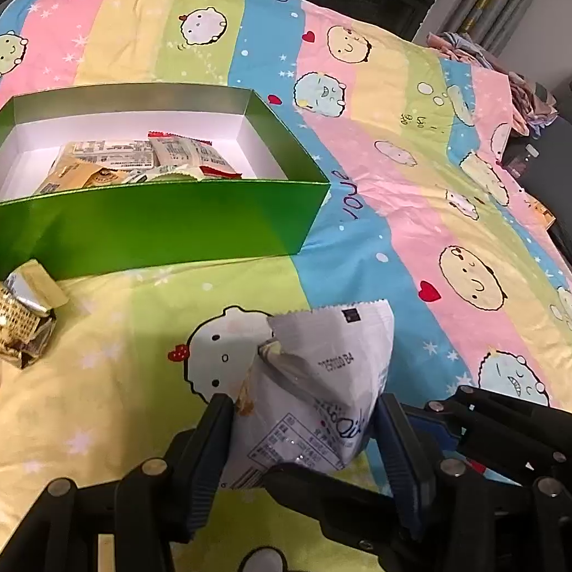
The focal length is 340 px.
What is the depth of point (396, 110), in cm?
57.2
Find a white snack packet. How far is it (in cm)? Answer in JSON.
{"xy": [314, 384], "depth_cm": 9.5}
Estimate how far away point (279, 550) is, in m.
0.13
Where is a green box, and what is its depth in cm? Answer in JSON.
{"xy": [87, 231], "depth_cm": 16.4}
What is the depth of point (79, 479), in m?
0.12
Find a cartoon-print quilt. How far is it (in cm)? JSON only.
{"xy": [422, 224], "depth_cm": 37.8}
